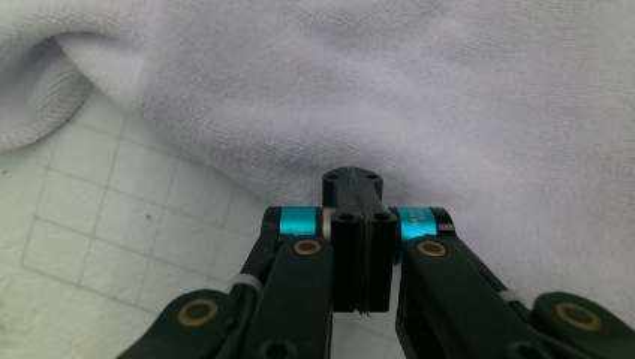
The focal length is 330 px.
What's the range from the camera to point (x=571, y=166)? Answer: 4.4 inches
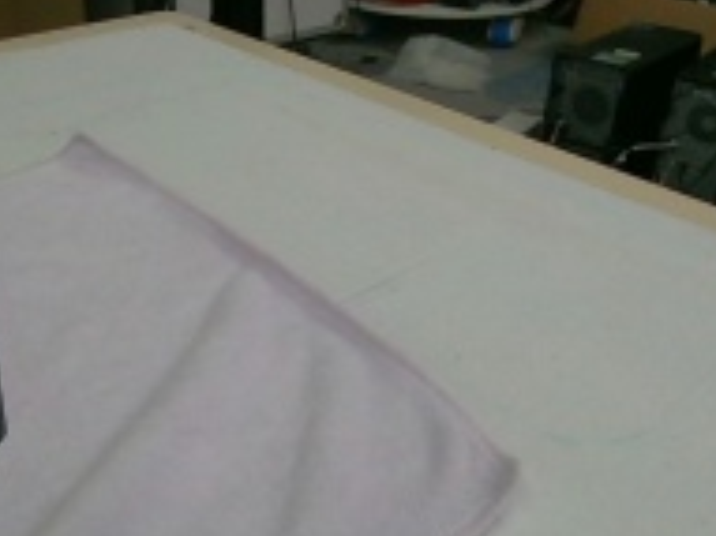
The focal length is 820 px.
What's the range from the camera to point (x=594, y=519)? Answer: 10.9 inches
